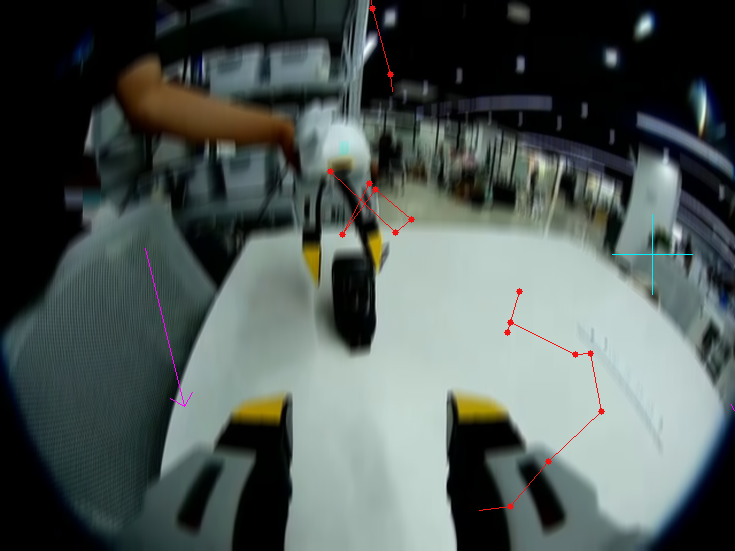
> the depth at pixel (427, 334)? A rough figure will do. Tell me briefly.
About 11in.
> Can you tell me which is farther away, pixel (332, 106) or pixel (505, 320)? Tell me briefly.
Pixel (505, 320) is the farther one.
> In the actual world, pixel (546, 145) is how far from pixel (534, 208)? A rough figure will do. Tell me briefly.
Just about 85in.
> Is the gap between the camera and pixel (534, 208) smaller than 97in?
Nope.
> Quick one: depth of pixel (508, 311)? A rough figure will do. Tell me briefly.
13in from the camera.
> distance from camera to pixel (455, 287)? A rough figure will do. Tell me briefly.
Looks like 15in.
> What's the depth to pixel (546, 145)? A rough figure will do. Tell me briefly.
It's roughly 171in from the lens.
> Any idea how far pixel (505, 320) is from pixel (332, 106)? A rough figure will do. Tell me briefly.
They're about 14in apart.
